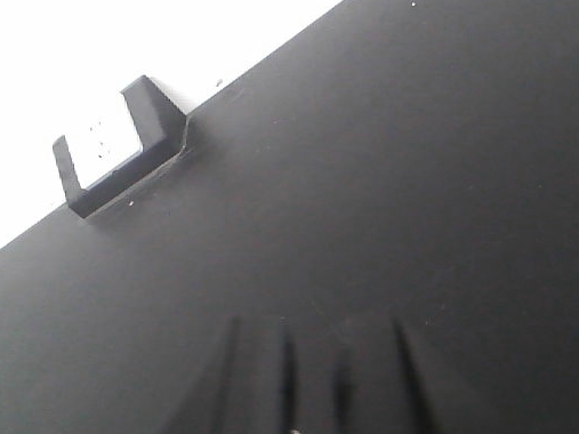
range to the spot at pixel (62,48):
605 millimeters
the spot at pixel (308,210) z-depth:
379 millimeters
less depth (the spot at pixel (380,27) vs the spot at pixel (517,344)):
the spot at pixel (517,344)
